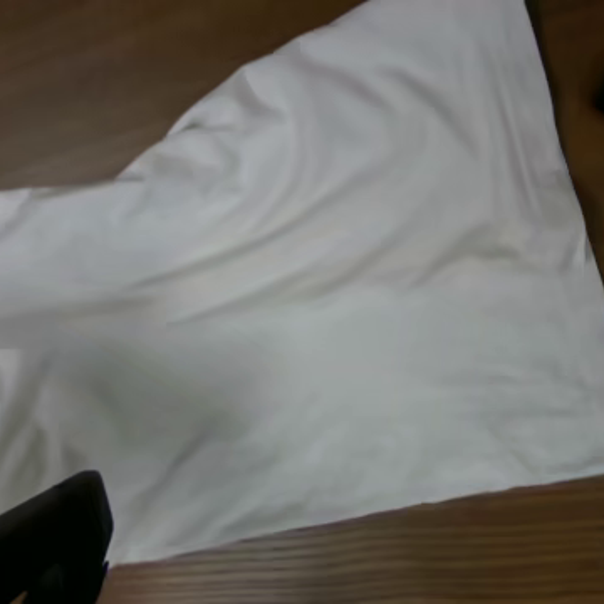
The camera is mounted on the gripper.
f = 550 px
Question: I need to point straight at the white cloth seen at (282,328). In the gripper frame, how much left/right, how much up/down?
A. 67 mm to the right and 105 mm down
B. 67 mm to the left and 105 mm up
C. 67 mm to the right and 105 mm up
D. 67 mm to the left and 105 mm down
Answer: D. 67 mm to the left and 105 mm down

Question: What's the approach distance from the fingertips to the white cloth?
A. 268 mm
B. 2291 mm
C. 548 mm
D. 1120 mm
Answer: A. 268 mm

